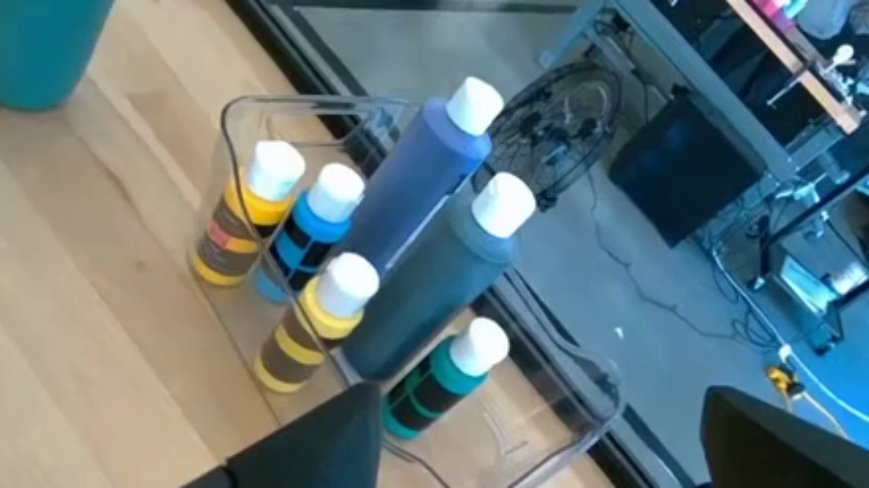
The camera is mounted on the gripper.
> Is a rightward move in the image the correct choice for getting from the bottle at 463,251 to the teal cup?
No
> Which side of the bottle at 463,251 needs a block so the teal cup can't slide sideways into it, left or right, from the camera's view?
Left
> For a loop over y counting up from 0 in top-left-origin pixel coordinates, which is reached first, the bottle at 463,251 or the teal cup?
The teal cup
